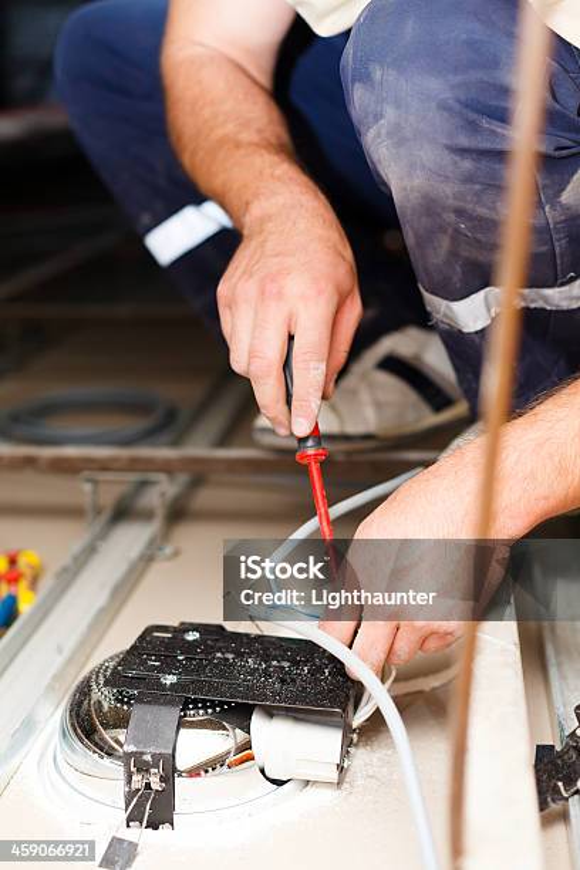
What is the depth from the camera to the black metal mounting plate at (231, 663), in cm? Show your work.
Edges: (117, 661), (355, 683)
Physical size parallel to the image plane ≈ 19.8 cm
Size in the image = √((355 − 117)² + (683 − 661)²) = 239 px
Focal length ≈ 1020 px
Distance from the camera = focal length × physical size ÷ size in the image = 1020 × 19.8 ÷ 239 = 84.5 cm
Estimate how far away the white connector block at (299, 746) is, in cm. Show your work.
Edges: (251, 747), (346, 747)
Physical size parallel to the image plane ≈ 7.6 cm
Size in the image = 346 − 251 = 95 px
Distance from the camera = focal length × physical size ÷ size in the image = 1020 × 7.6 ÷ 95 = 81.6 cm
